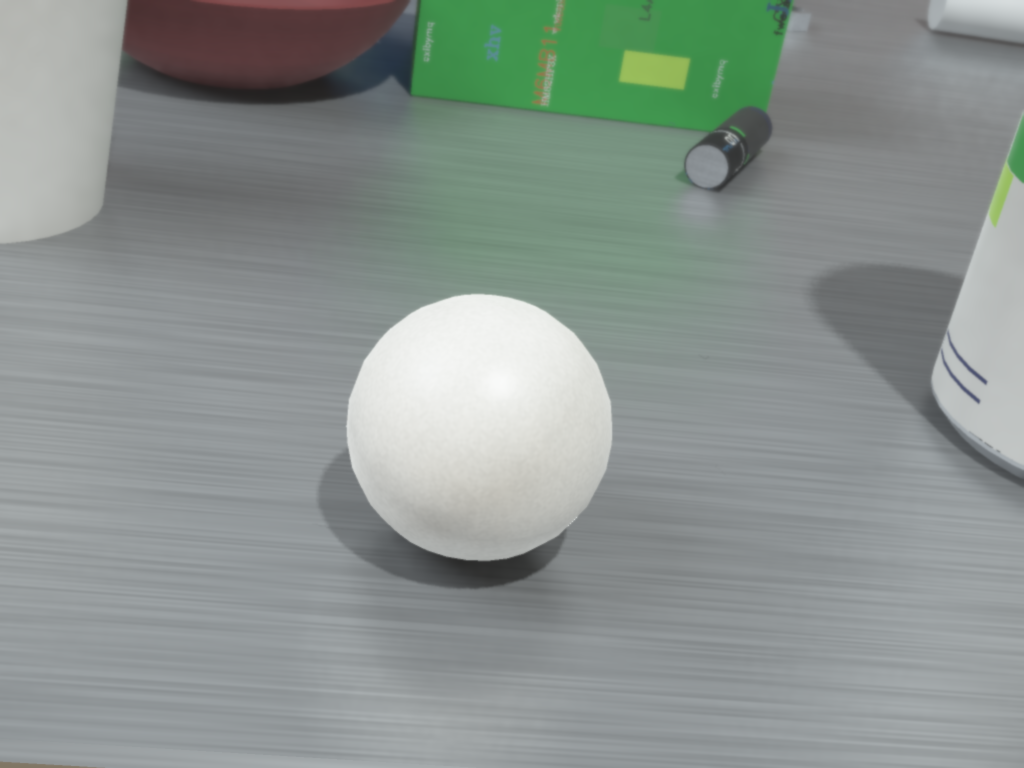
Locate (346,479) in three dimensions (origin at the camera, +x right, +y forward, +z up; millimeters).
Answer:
(-29, 229, -17)

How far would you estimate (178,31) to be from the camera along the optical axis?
1.217ft

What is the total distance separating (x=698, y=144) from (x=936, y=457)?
14.8cm

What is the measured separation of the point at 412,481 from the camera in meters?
0.192

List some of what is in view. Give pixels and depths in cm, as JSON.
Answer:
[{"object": "battery", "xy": [727, 148], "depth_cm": 38.3}]

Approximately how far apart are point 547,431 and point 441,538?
2.4 cm

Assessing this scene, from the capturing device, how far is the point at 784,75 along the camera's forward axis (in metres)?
0.518

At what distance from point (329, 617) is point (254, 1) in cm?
32.0

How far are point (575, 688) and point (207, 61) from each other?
258 millimetres

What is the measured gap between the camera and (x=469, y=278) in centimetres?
30.9

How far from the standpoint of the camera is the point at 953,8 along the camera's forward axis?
61.7cm

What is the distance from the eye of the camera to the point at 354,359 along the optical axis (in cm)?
26.7

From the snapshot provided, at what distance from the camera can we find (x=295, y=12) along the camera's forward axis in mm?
369

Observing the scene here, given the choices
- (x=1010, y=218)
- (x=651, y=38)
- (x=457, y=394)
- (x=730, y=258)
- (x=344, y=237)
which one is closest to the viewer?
(x=457, y=394)

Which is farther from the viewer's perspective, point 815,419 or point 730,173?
point 730,173

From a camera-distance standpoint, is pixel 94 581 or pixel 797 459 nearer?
pixel 94 581

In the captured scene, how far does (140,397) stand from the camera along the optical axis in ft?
0.796

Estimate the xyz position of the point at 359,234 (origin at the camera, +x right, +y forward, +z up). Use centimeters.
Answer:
(-3.8, 32.2, 3.7)
